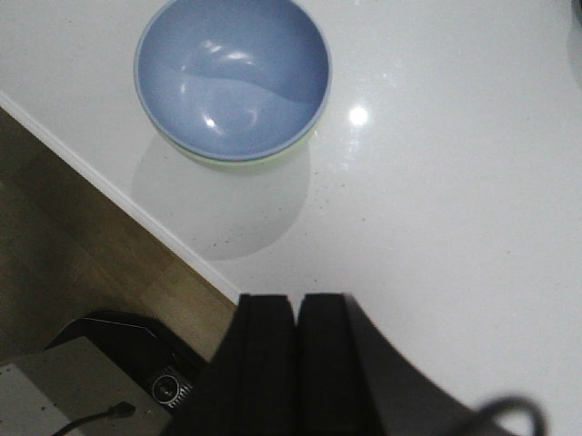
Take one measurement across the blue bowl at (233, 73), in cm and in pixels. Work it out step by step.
True span ≈ 13.4 cm
Edge pixels: (135, 80), (329, 80)
Apparent span = 329 − 135 = 194 px
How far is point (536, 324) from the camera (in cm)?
32.6
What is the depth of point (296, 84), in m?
0.355
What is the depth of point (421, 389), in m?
0.077
